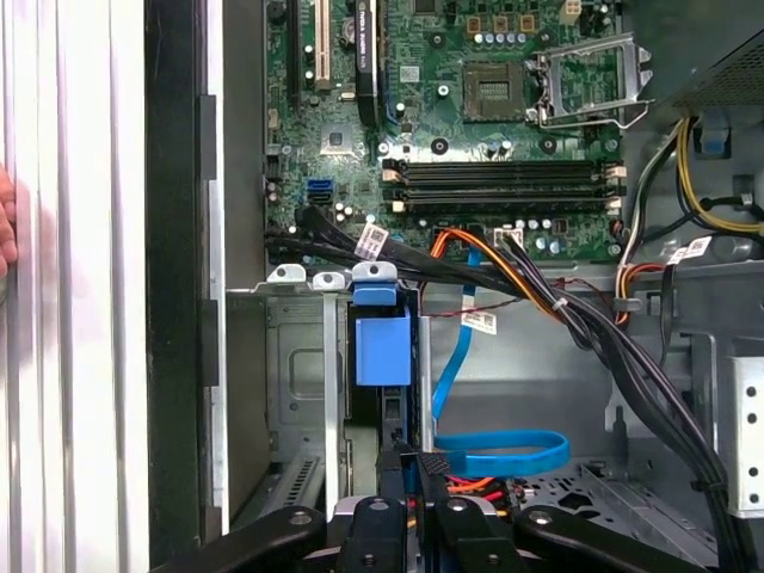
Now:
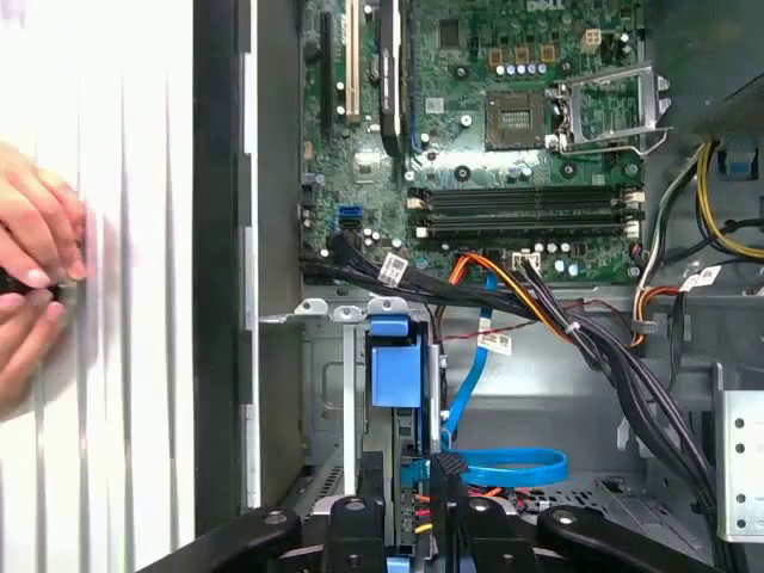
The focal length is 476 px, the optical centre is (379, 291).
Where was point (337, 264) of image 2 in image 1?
[308, 238]
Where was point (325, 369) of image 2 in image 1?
[292, 357]
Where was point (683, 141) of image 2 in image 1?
[660, 118]
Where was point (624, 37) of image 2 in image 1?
[604, 9]
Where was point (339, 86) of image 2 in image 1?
[308, 49]
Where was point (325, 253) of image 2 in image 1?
[293, 230]
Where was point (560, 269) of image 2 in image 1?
[541, 246]
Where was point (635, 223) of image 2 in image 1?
[618, 198]
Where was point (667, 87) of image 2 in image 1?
[649, 59]
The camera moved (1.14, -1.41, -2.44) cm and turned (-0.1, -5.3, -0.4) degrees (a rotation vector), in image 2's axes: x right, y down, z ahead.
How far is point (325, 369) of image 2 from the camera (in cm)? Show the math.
Match in image 1: (292, 357)
Lens distortion: small
Without the rotation = (292, 357) rotated by (0.1, 5.3, 0.4) degrees = (336, 355)
Shift in y = 355 - 369 = -14 px
Pixels from centre = 355 - 291 = 64 px
Depth = (focal length * move down - pixels from centre * move ahead) / shift = (476 * (-1.41) - 64 * (-2.44)) / (-14) = (-671.16 - (-156.16)) / (-14) = -515 / (-14) = 36.8 cm
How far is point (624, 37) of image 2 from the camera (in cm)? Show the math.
Match in image 1: (604, 9)
Lens distortion: small
Without the rotation = (604, 9) rotated by (0.1, 5.3, 0.4) degrees = (663, -5)
Shift in y = -5 - 37 = -42 px
Pixels from centre = -5 - 291 = -296 px
Depth = (focal length * move down - pixels from centre * move ahead) / shift = (476 * (-1.41) - (-296) * (-2.44)) / (-42) = (-671.16 - 722.24) / (-42) = -1393.4 / (-42) = 33.2 cm
